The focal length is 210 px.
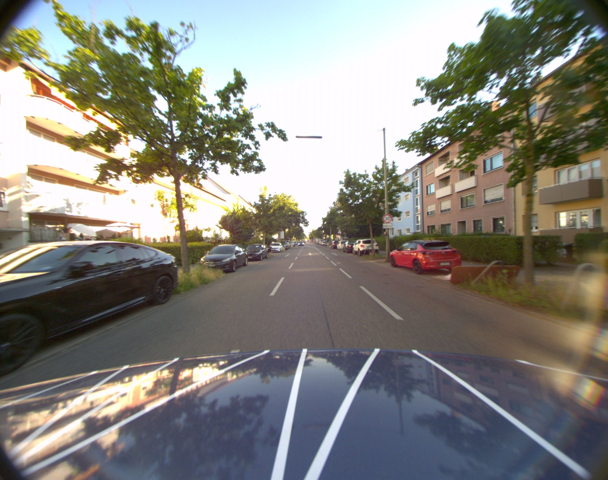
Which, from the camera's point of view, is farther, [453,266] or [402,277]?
[402,277]

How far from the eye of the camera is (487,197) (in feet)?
64.8

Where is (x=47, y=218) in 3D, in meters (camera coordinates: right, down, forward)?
(-16.25, -1.48, 13.48)

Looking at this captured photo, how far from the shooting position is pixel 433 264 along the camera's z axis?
8509mm

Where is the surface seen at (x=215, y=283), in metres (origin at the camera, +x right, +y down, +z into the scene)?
(-3.80, 1.75, 9.01)

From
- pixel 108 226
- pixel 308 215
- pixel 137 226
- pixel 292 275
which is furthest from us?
pixel 308 215

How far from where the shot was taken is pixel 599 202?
12.0 m

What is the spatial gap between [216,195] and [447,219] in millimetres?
36846

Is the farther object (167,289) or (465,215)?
(465,215)

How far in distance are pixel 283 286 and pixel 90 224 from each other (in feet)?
58.4

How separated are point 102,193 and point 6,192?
5.54 meters

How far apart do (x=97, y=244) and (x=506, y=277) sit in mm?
22092

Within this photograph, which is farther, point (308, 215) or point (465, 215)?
point (308, 215)

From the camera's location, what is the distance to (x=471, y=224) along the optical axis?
70.8 ft

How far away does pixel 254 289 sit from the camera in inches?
302

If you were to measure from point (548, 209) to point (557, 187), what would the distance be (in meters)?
1.53

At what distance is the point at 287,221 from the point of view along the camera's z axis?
44987 mm

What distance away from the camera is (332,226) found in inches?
1688

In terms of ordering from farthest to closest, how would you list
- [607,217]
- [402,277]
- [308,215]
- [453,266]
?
1. [308,215]
2. [607,217]
3. [402,277]
4. [453,266]

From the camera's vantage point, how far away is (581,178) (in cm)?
1300

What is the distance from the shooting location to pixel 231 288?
7.81m

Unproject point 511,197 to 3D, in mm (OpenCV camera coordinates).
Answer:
(16719, -3656, 17315)

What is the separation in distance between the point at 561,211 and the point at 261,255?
2099 centimetres
